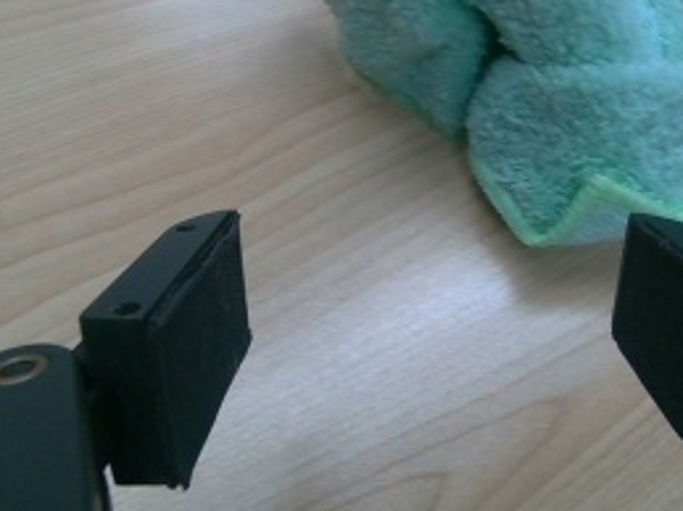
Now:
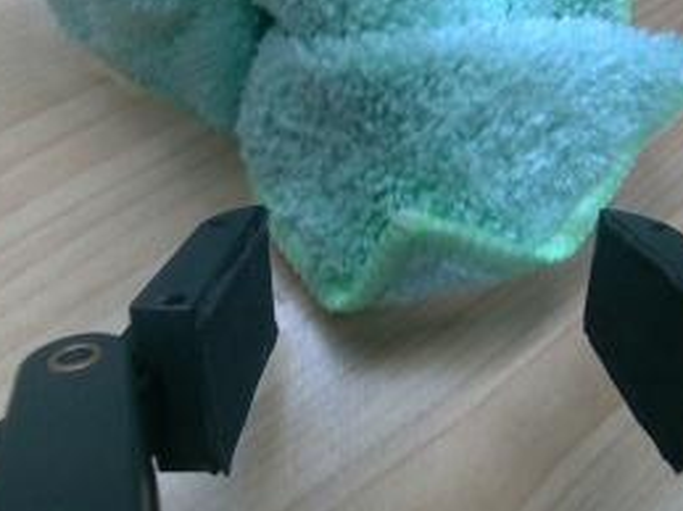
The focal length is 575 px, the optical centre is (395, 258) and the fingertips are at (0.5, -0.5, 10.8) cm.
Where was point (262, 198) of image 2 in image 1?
[482, 171]
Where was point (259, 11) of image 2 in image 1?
[496, 48]
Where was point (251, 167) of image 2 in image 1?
[477, 149]
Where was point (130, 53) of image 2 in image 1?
[390, 70]
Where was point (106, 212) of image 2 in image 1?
[365, 174]
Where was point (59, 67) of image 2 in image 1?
[323, 77]
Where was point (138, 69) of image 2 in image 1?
[389, 82]
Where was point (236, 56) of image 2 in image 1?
[467, 76]
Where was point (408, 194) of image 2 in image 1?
[596, 168]
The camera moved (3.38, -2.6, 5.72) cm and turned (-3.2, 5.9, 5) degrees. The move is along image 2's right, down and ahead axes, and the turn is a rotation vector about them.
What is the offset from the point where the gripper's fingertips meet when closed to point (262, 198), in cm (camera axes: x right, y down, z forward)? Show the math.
Match in image 1: (482, 171)
Lens distortion: small
Corrected for the turn = (482, 171) rotated by (3.2, -5.9, -5) degrees = (414, 134)
Shift in x = 414 - 262 = 152 px
Pixels from centre = 414 - 395 = 19 px
Depth = (focal length * move right - pixels from centre * move ahead) / shift = (575 * 3.38 - 19 * 5.72) / 152 = (1943.5 - 108.68) / 152 = 1834.82 / 152 = 12.1 cm
Right of the camera = (x - centre x) * depth / focal length = (262 - 395) * 12.1 / 575 = -2.8 cm
Down from the camera = (y - centre y) * depth / focal length = (198 - 258) * 12.1 / 575 = -1.3 cm
From the fingertips = (right, down, depth) - fingertips = (-2.8, -1.3, 12.1) - (0.5, -0.5, 10.8) = (-3.3, -0.8, 1.3) cm
Between the fingers? maybe
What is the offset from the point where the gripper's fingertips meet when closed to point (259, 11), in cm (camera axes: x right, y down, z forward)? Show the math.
Match in image 1: (496, 48)
Lens distortion: small
Corrected for the turn = (496, 48) rotated by (3.2, -5.9, -5) degrees = (417, 8)
Shift in x = 417 - 259 = 158 px
Pixels from centre = 417 - 395 = 22 px
Depth = (focal length * move right - pixels from centre * move ahead) / shift = (575 * 3.38 - 22 * 5.72) / 158 = (1943.5 - 125.84) / 158 = 1817.66 / 158 = 11.5 cm
Right of the camera = (x - centre x) * depth / focal length = (259 - 395) * 11.5 / 575 = -2.7 cm
Down from the camera = (y - centre y) * depth / focal length = (11 - 258) * 11.5 / 575 = -4.9 cm
From the fingertips = (right, down, depth) - fingertips = (-2.7, -4.9, 11.5) - (0.5, -0.5, 10.8) = (-3.2, -4.4, 0.7) cm
Between the fingers? no
